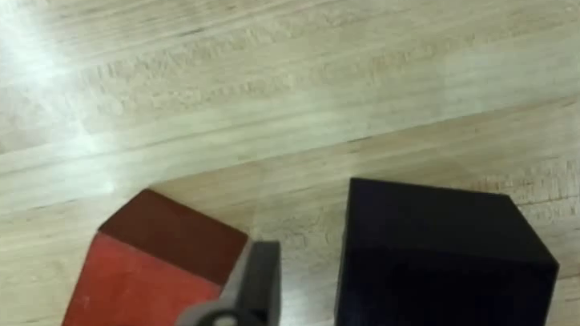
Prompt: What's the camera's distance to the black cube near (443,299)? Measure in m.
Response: 0.179 m

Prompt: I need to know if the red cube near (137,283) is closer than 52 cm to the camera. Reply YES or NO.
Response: YES

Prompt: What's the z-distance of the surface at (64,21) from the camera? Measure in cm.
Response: 24.6 cm

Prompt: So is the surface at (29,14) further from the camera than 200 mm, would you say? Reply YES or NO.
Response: YES

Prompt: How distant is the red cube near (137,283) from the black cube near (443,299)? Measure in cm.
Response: 11.0 cm

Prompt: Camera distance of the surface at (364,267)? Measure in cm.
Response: 18.0 cm

